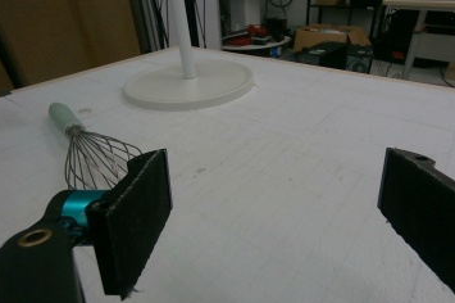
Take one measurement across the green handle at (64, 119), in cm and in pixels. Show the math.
True size ≈ 2.6 cm
Opposite edges: (57, 127), (72, 112)
Size in pixels = √((72 − 57)² + (127 − 112)²) = 21 px
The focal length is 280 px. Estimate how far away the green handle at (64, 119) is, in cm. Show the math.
Distance = focal length × true size / size in pixels = 280 × 2.6 / 21 = 34.7 cm
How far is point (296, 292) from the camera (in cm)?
16.4
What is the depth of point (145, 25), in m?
2.04
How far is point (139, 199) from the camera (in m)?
0.07
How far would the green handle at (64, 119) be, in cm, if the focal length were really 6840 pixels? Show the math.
Distance = focal length × true size / size in pixels = 6840 × 2.6 / 21 = 846.9 cm
